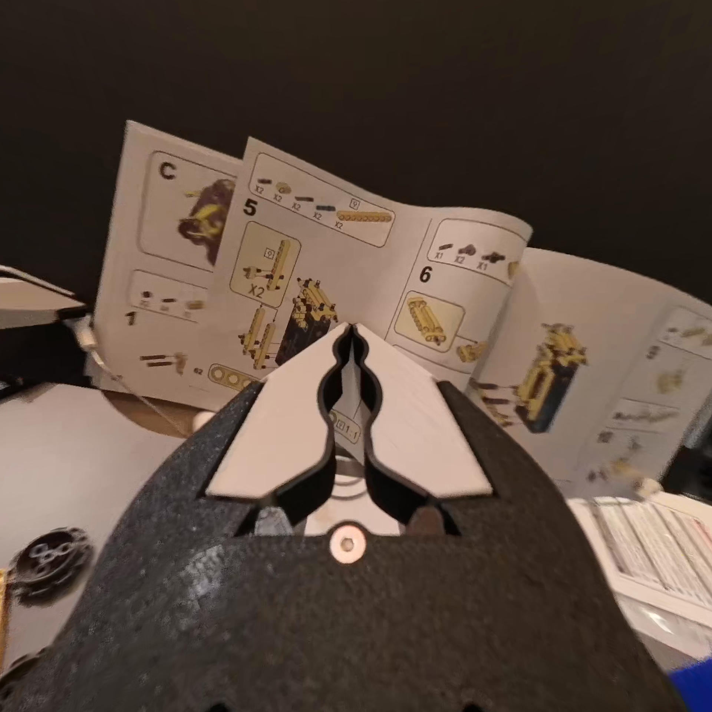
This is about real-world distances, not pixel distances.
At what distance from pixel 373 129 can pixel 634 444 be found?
0.231m

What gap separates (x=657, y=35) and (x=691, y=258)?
0.340ft

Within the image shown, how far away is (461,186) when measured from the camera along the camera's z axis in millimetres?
143

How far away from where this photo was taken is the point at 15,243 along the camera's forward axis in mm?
144

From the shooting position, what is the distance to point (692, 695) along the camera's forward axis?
22.4 cm

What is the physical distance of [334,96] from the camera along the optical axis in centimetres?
13.5

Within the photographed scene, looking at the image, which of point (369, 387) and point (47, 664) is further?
point (369, 387)

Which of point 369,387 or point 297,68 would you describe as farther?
point 297,68

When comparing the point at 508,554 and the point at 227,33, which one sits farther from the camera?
the point at 227,33

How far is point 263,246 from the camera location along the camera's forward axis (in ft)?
0.480

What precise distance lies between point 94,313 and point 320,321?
0.371 feet

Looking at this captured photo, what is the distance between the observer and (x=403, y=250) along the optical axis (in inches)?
5.74

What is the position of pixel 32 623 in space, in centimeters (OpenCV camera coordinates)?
(-19.6, 16.2, 18.1)

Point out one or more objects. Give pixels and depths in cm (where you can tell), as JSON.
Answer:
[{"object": "black wheel", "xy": [46, 559], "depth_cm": 19.7}, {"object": "clear box", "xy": [655, 559]}]

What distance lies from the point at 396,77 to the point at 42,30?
0.154 m

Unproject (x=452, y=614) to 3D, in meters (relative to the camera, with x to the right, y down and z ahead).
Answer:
(0.014, 0.038, 0.044)

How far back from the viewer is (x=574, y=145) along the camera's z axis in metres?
0.141

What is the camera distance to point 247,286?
150 millimetres
